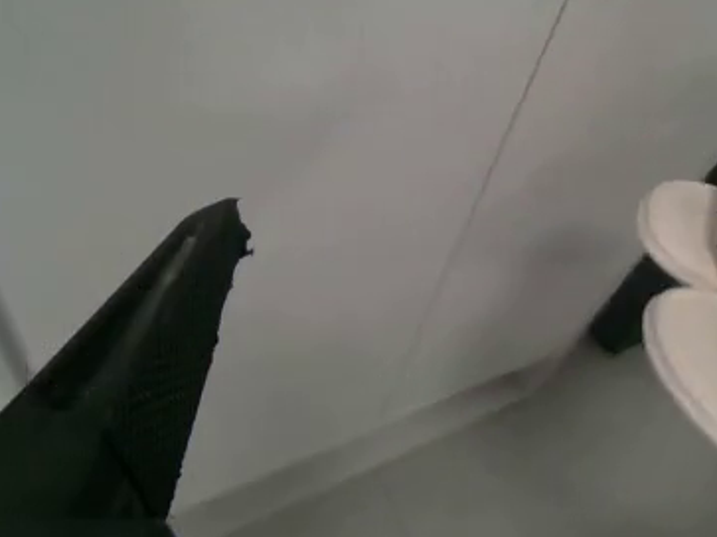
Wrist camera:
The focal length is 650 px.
Q1. Which lies at the greater depth: point x=253, y=145 or point x=597, y=520?
A1. Point x=597, y=520

Q2. how far away is point x=514, y=26 from the camera in this shot
A2. 244 millimetres

Q3. Compute the depth of point x=2, y=235 in camera coordinates.
A3. 192 millimetres

Q4. What depth would a depth sensor at the camera report for point x=32, y=301?
A4. 214 millimetres

Q5. Measure how far point x=253, y=145 and point x=2, y=235 are from each other.
A5. 76 millimetres

Q6. How far away from the viewer does point x=168, y=168 sit?
A6. 206 millimetres

Q7. how far away is point x=360, y=0 from the camera in this shot
A7. 200 millimetres

